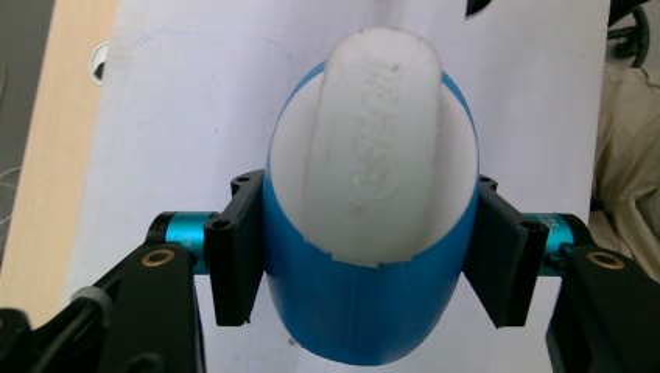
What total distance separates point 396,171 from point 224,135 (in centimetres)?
30.9

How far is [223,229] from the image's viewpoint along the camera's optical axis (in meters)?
0.07

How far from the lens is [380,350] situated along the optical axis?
89mm

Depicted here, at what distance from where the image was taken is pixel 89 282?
345 millimetres

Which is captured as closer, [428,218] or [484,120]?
[428,218]

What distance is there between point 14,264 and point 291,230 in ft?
1.51

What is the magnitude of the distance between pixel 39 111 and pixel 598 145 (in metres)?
0.68

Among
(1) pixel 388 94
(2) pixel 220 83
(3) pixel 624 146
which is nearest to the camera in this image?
(1) pixel 388 94

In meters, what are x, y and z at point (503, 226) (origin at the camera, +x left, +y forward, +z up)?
(-0.041, 0.081, -0.009)

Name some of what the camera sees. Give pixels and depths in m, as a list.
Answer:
- white cap (374, 146): 0.065 m
- bottle (366, 327): 0.084 m

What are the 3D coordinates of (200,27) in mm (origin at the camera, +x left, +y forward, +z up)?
(138, 356, 169)

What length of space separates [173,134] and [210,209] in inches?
3.47

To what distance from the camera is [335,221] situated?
0.225 feet

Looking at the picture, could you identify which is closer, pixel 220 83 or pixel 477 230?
pixel 477 230

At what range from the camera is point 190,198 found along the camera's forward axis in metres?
0.34

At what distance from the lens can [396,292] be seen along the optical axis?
3.11 inches

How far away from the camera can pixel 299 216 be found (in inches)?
2.90

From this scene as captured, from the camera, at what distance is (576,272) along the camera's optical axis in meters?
0.07
